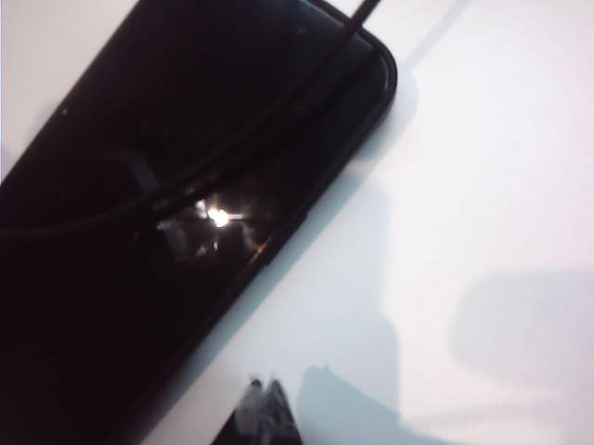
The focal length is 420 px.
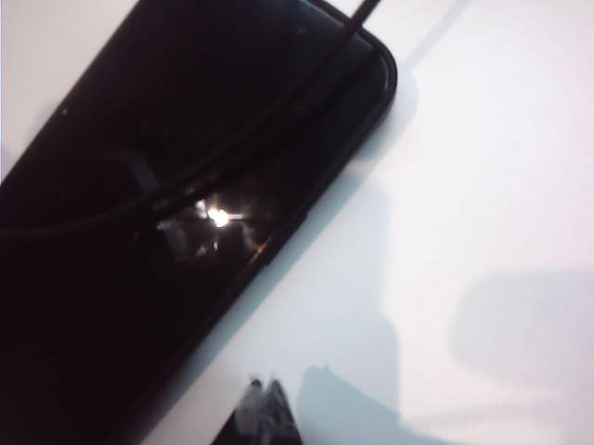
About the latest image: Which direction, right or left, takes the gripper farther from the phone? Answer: right
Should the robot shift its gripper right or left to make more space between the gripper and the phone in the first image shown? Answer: right
